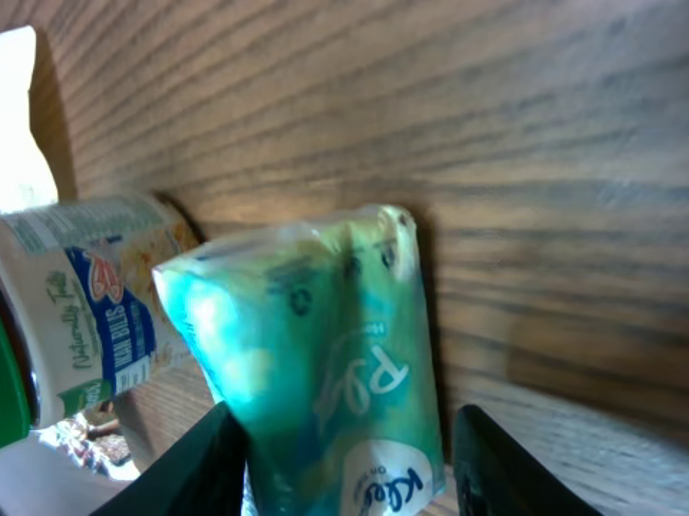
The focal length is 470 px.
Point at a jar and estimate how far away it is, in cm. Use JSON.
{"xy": [45, 334], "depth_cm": 12.0}
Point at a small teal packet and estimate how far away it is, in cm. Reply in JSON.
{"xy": [294, 301], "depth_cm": 8.3}
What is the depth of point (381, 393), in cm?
10.0
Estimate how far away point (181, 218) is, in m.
0.160
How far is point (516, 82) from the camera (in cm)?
8.6
